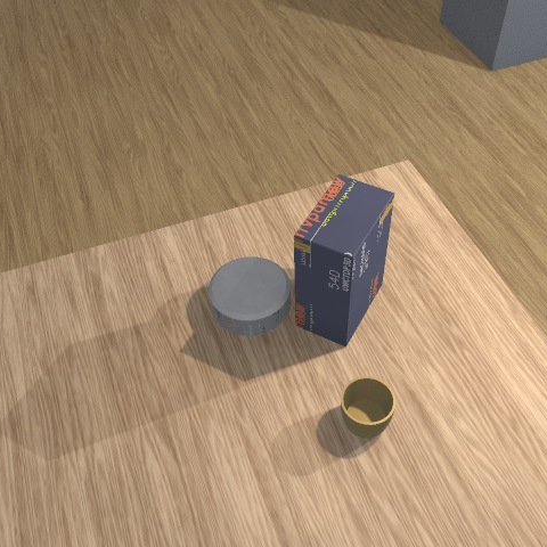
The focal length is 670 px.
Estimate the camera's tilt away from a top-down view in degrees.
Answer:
about 41 degrees
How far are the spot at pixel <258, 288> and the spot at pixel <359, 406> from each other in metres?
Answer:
about 0.157 metres
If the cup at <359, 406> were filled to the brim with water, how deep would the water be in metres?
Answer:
about 0.032 metres
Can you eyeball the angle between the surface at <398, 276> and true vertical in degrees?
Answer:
about 90 degrees
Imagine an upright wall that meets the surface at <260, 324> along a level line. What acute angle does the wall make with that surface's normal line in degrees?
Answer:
about 89 degrees
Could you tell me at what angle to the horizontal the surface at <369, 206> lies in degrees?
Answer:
about 0 degrees
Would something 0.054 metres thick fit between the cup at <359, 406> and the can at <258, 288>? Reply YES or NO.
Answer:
YES
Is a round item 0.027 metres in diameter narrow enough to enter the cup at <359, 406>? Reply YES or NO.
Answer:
YES
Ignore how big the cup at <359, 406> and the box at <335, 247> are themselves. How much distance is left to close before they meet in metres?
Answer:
about 0.057 metres
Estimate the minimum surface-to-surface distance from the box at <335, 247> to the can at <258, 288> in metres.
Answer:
about 0.012 metres
